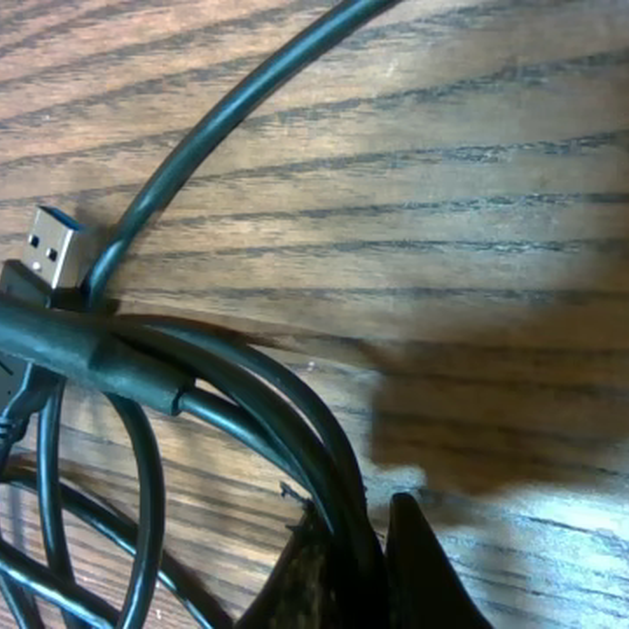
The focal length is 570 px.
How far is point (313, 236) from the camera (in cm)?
9.8
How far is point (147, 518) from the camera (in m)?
0.119
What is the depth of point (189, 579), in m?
0.138
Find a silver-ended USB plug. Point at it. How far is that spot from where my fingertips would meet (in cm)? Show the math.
Where the fingertips would meet: at (380, 519), depth ≈ 9.5 cm
Silver-ended USB plug: at (55, 255), depth ≈ 11.5 cm
Ahead = object depth - fingertip depth = 11.5 - 9.5 = 2.0 cm
Right of the fingertips ≈ -6.6 cm
Down from the fingertips ≈ -4.6 cm
Distance = √(ahead² + right² + down²) = √(2.0² + (-6.6)² + (-4.6)²) = 8.3 cm
